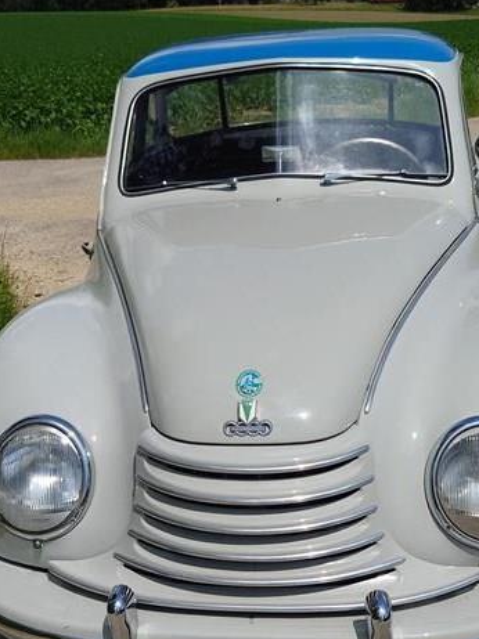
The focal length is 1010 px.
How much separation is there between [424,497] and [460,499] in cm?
9

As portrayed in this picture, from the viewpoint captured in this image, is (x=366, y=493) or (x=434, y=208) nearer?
(x=366, y=493)

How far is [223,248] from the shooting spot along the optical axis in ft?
11.0

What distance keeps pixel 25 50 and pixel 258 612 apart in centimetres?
3682

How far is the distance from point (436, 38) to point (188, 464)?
291 cm

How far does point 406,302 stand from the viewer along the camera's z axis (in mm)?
3084

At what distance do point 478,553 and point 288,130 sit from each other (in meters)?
2.01

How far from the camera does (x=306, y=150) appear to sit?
3.98 m

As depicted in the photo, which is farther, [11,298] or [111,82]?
[111,82]

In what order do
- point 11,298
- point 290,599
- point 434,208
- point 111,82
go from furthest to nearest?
point 111,82 > point 11,298 > point 434,208 > point 290,599

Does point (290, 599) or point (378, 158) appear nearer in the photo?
point (290, 599)

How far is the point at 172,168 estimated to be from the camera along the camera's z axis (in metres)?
4.13

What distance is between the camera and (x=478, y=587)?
2.59 m

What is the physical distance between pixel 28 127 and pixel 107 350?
13474mm

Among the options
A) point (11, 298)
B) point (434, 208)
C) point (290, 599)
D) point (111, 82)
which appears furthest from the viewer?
point (111, 82)

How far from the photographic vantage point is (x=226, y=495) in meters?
2.57

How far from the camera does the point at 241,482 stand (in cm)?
260

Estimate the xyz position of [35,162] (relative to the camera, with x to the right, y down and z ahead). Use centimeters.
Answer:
(-274, -211, 1347)

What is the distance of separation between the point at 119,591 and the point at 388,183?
2005mm

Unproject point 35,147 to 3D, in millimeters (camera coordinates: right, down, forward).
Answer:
(-2876, -2428, 14131)

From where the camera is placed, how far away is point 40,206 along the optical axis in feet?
33.2

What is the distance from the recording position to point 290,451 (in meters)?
2.62

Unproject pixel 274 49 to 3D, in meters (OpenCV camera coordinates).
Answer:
(0.15, -1.13, 4.21)
